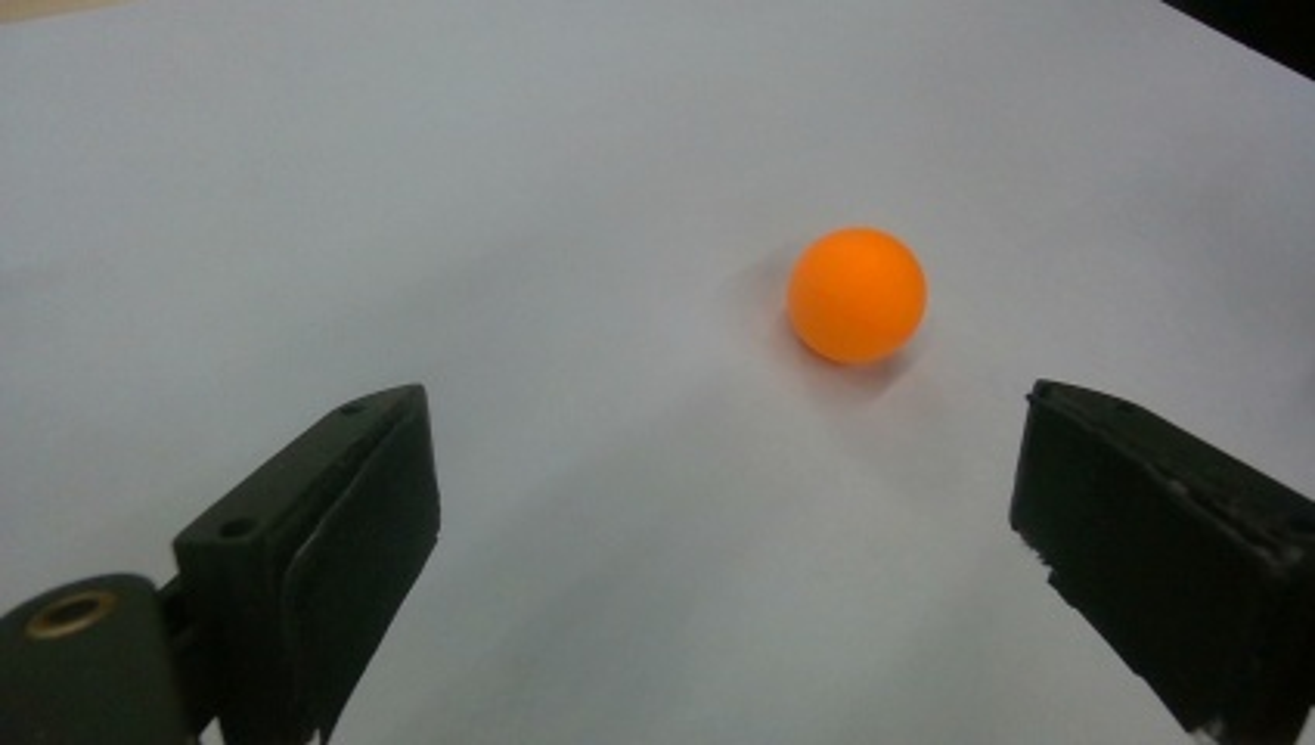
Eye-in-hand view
Input: Compared to 20 mm, is the loose ball wider?
Output: yes
Input: Can you tell how far the loose ball is from the camera?
Output: around 185 mm
